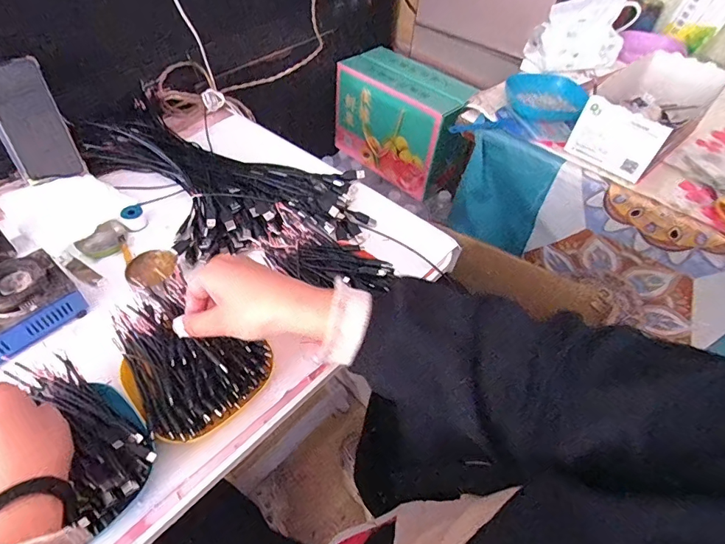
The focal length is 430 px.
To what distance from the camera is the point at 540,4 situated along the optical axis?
815 millimetres

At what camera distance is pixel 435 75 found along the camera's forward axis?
1022 mm

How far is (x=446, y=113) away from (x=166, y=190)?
23.24 inches

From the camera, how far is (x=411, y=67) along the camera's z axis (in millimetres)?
1055

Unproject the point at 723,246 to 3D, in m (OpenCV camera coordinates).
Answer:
(0.494, -0.035, 0.636)

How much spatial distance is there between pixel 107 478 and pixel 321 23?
0.991m

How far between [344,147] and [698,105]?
742 mm

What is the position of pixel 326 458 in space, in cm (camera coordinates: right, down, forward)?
(-7.6, 38.2, 88.4)

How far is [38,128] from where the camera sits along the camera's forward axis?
585 millimetres

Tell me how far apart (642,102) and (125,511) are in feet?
2.876

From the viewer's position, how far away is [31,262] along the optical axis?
1.510 feet

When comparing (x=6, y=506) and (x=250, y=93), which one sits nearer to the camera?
(x=6, y=506)

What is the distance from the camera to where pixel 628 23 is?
92.3cm

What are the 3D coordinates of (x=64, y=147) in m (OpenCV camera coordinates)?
(-0.441, -0.185, 0.607)

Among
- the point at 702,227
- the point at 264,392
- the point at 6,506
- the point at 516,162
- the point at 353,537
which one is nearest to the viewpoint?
the point at 6,506

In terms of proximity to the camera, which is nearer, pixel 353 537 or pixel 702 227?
pixel 353 537

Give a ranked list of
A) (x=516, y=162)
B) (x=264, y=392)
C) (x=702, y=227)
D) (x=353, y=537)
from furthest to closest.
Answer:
(x=516, y=162) > (x=702, y=227) > (x=353, y=537) > (x=264, y=392)

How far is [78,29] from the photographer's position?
24.99 inches

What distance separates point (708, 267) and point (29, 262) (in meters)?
0.894

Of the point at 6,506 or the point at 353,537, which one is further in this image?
the point at 353,537

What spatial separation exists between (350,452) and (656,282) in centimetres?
61.8

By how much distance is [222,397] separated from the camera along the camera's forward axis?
1.325 feet

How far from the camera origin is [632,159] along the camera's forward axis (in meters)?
0.673
